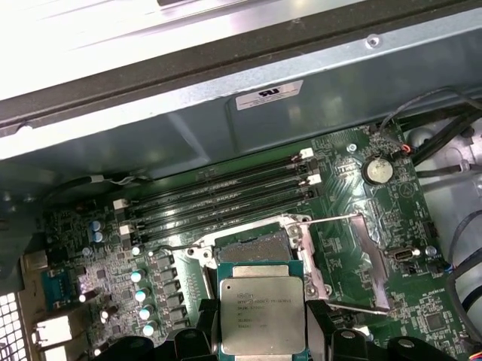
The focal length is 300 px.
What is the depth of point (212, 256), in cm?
23.2
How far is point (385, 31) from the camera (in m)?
0.094
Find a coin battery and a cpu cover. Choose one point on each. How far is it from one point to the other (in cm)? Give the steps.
Coin battery: pixel (376, 169), depth: about 23.3 cm
Cpu cover: pixel (373, 264), depth: about 23.1 cm
Offset in the image plane: about 7.4 cm
Depth offset = 23.3 - 23.1 = 0.2 cm
Straight-line distance = sqrt(offset in the image plane^2 + depth offset^2) = sqrt(7.4^2 + 0.2^2) = 7.4 cm
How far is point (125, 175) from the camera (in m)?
0.216
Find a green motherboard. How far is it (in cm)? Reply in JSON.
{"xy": [422, 301], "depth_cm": 22.7}
